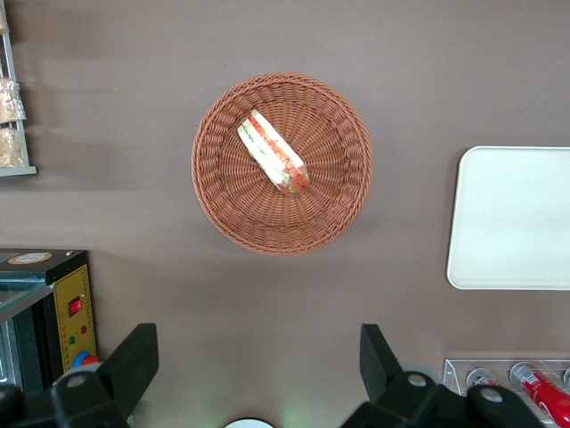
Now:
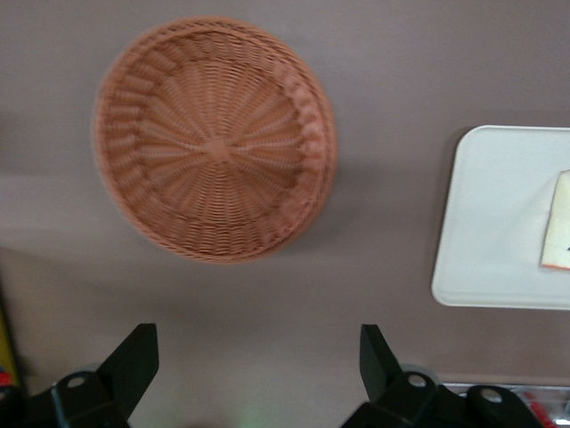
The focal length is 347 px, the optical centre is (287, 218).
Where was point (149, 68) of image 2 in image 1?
[235, 108]
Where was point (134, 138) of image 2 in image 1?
[217, 159]
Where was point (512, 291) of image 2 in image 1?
[510, 276]
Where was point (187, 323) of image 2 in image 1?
[246, 313]
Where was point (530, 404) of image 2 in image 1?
[533, 373]
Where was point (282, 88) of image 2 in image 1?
[330, 121]
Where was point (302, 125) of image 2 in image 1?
[345, 148]
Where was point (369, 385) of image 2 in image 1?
on the gripper
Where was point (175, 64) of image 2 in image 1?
[252, 105]
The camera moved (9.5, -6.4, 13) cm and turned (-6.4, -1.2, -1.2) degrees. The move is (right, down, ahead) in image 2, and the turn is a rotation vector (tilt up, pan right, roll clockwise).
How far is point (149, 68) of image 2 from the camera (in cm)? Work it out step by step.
Match in image 1: (235, 108)
Lens distortion: small
Without the rotation = (235, 108) rotated by (6.4, 1.2, 1.2) degrees = (243, 63)
Parallax in x = 243 - 149 = 94 px
Pixels from centre = 243 - 287 = -44 px
Depth = (focal length × move right - pixels from centre × move ahead) / parallax = (347 × 9.5 - (-44) × 13) / 94 = (3296.5 - (-572)) / 94 = 3868.5 / 94 = 41.2 cm
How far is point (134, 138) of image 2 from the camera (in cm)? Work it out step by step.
Match in image 1: (217, 159)
Lens distortion: small
Without the rotation = (217, 159) rotated by (6.4, 1.2, 1.2) degrees = (225, 117)
Parallax in x = 225 - 134 = 91 px
Pixels from centre = 225 - 287 = -62 px
Depth = (focal length × move right - pixels from centre × move ahead) / parallax = (347 × 9.5 - (-62) × 13) / 91 = (3296.5 - (-806)) / 91 = 4102.5 / 91 = 45.1 cm
